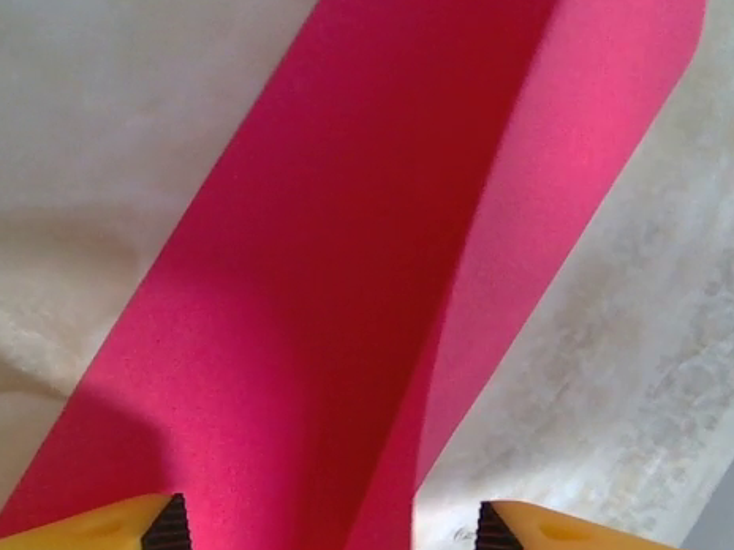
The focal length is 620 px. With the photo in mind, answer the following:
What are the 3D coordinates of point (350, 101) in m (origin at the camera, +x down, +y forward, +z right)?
(-0.024, 0.089, -0.002)

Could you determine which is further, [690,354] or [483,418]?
[690,354]

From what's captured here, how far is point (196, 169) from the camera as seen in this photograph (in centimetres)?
7.8

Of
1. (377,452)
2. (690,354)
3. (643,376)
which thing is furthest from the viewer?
(690,354)

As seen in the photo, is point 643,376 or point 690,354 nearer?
point 643,376

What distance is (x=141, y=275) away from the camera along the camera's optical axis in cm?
7.9

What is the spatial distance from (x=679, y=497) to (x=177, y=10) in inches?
18.27

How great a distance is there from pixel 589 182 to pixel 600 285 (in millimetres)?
42

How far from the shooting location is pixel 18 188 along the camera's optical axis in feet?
0.211

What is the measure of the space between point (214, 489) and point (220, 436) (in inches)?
0.41

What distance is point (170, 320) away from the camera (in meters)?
0.083

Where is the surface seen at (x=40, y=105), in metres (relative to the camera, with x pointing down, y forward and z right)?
(-0.018, 0.063, -0.034)

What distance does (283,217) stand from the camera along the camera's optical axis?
0.290ft

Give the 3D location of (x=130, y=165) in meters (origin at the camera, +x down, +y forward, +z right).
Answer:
(-0.013, 0.072, -0.028)

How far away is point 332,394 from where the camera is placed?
0.111 meters

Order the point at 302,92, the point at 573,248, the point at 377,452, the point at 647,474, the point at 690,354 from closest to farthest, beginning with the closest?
the point at 302,92 → the point at 377,452 → the point at 573,248 → the point at 690,354 → the point at 647,474

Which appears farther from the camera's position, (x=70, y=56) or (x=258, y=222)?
(x=258, y=222)

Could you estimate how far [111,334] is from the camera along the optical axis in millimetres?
79

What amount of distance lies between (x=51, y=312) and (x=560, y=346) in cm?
14.4

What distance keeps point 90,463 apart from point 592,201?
4.94 inches

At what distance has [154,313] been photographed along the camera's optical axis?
0.081m

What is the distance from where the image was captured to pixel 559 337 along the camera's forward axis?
177 millimetres

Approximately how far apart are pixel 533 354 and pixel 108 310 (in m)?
0.122
